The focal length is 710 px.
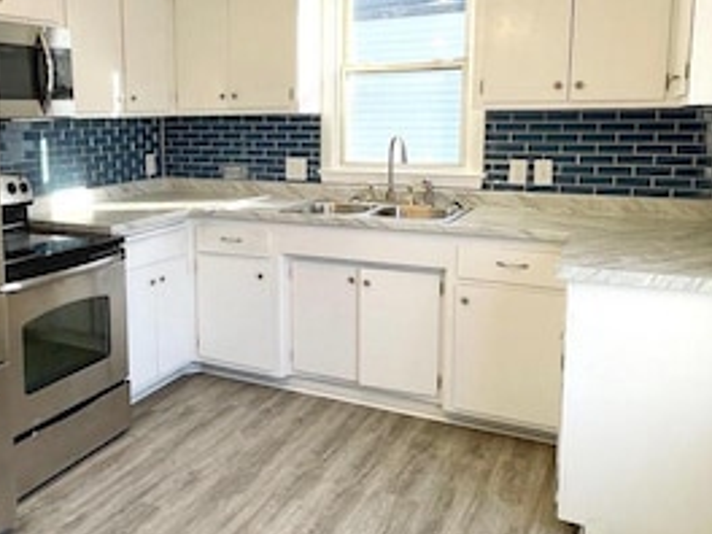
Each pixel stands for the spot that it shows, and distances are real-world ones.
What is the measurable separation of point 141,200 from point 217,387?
3.77 ft

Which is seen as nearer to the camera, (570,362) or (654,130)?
(570,362)

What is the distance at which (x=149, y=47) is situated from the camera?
3.69 metres

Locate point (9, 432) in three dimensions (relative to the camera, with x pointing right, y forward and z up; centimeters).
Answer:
(-118, 226, -56)

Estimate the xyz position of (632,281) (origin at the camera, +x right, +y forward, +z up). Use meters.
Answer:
(0.77, 2.31, -0.03)

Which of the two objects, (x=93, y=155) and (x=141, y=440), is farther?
(x=93, y=155)

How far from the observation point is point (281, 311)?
354 centimetres

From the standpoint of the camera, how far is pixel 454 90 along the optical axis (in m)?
3.69

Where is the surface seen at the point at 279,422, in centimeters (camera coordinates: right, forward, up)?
(-39, 332, -70)

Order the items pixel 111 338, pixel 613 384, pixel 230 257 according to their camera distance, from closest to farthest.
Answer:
pixel 613 384
pixel 111 338
pixel 230 257

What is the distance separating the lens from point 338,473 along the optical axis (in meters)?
2.91

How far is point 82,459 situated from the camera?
2819mm

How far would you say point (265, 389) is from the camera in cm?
367

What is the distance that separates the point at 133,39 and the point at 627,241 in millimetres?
2531

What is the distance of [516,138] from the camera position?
139 inches

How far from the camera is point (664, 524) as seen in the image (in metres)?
2.46

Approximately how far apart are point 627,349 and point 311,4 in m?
2.38

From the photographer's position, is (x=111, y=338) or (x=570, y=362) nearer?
(x=570, y=362)

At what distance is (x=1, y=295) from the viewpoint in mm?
2178

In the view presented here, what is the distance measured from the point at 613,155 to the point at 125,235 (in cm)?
219

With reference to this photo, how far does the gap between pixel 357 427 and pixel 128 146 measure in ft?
6.77

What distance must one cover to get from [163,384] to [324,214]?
123 cm

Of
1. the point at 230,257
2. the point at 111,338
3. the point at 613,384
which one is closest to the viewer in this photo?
the point at 613,384
